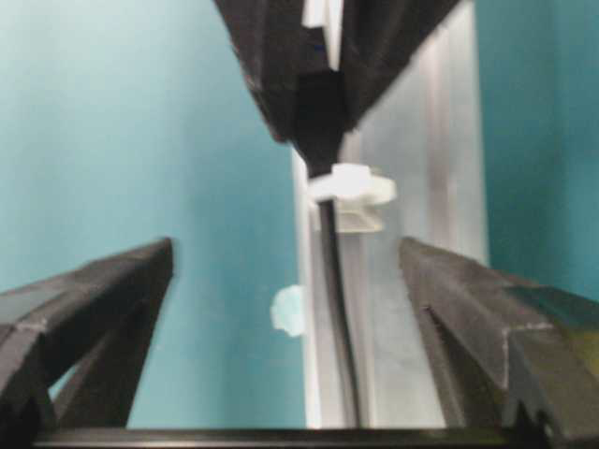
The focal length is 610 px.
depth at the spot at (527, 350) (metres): 0.086
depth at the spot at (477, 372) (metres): 0.123
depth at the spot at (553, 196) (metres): 0.227
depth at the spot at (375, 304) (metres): 0.199
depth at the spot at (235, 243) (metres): 0.218
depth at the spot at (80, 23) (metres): 0.214
